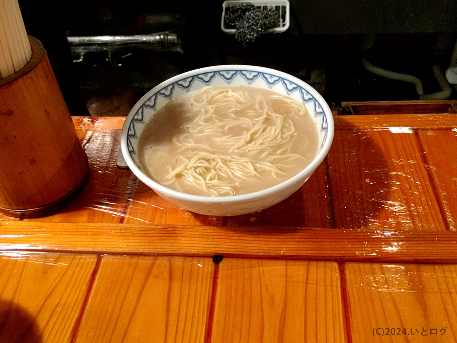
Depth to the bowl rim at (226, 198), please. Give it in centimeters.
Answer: 41.1 cm
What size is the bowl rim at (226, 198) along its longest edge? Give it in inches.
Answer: 7.3 in
